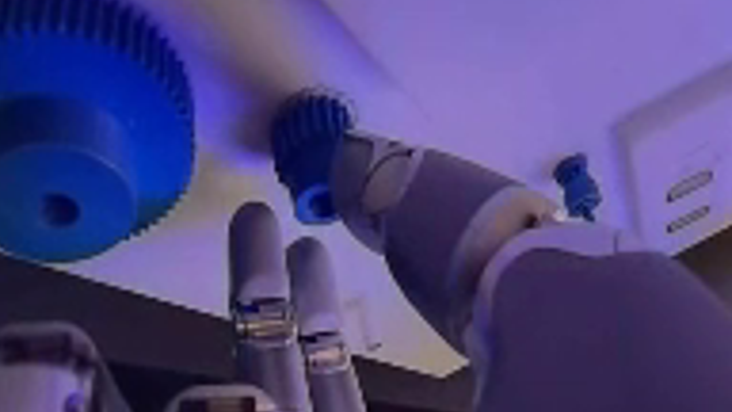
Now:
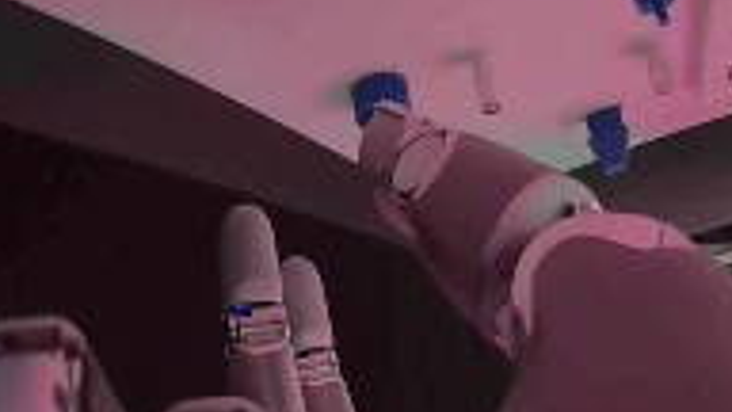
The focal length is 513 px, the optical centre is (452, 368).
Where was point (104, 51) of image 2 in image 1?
[129, 300]
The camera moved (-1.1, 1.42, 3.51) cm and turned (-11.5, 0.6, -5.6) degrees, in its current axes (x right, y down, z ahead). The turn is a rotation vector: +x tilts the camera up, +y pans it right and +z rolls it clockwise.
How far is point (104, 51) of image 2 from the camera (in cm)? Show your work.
Same point in image 1: (129, 300)
Lens distortion: too large to triangulate
Depth by eye ≈ 13.1 cm
